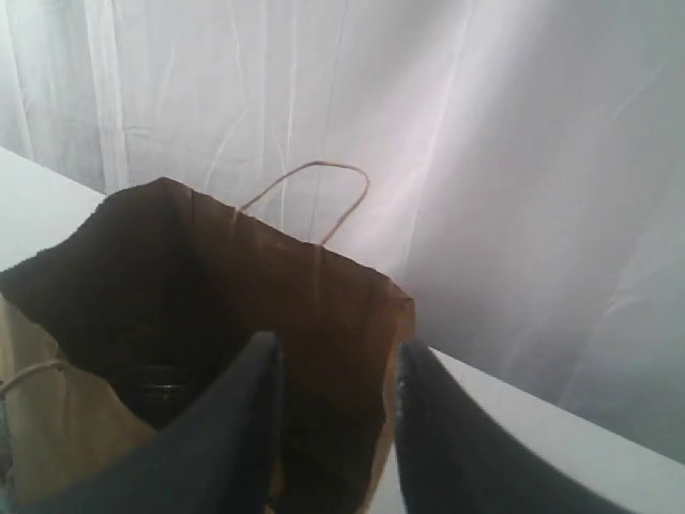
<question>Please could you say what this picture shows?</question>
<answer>The picture shows a gripper's view of an open brown paper bag on a white surface, with a pale, curtain-like sheet behind it.</answer>
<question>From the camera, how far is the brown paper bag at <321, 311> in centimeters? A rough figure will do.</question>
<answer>About 35 cm from the camera.</answer>
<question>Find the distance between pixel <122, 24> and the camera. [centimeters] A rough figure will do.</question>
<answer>It's roughly 77 cm from the lens.</answer>
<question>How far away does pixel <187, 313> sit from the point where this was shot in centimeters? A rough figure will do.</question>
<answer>That's 41 cm.</answer>
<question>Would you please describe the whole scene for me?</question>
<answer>An open brown paper bag with a looped handle stands on a white surface, and its inside is mostly in shadow. A pale, curtain-like sheet with soft folds fills the background. Two dark, blurry gripper fingers reach in from the bottom of the view.</answer>
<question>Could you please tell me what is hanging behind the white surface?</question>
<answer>A pale, curtain-like sheet hangs behind the white surface.</answer>
